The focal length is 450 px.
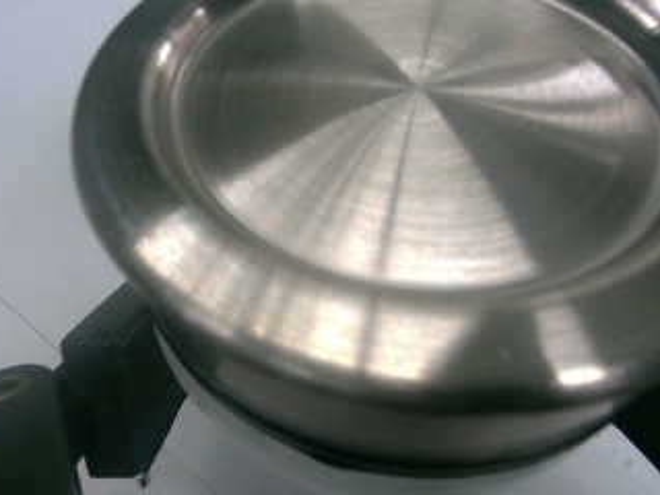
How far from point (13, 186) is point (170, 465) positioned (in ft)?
0.43

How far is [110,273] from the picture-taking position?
15.8 cm

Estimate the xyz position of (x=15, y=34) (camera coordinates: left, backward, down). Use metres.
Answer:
(0.168, -0.242, -0.114)

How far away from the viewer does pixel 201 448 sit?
125 millimetres

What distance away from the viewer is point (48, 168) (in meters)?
0.19

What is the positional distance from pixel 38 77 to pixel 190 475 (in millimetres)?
206

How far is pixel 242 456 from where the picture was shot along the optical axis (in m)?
0.12

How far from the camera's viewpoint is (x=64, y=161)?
0.619ft

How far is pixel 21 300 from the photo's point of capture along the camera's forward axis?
0.501 feet

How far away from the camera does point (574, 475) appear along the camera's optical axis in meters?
0.12

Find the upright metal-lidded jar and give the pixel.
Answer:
(419, 207)

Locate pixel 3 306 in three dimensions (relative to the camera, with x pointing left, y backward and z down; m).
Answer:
(0.109, -0.151, 0.020)

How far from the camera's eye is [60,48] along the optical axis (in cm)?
23.5
